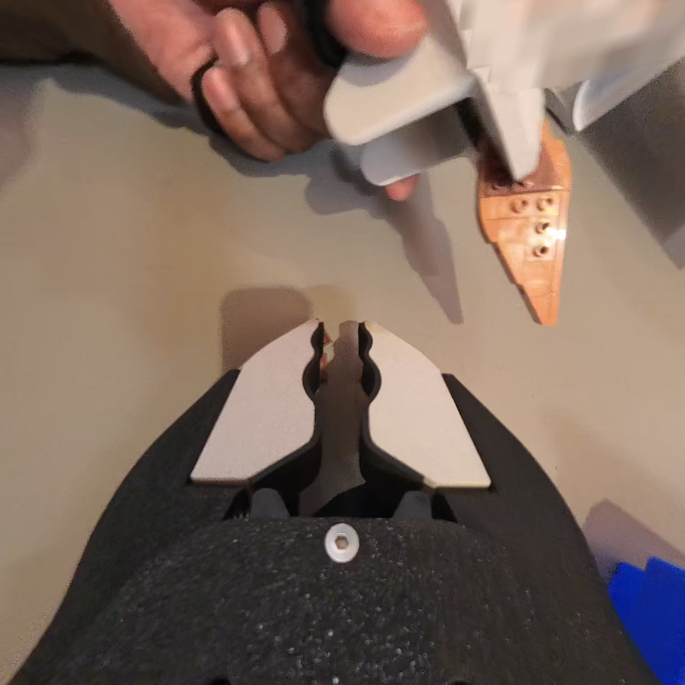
How much more distant from the viewpoint is point (39, 395) than point (446, 513)? 8.4 cm.
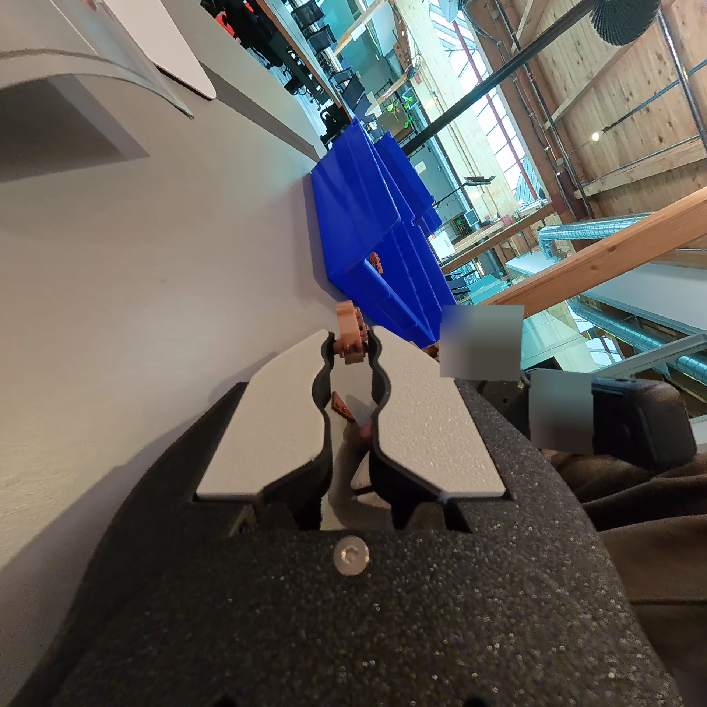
How much more distant from the viewpoint is point (637, 560) than point (37, 216)? 13.5 cm.
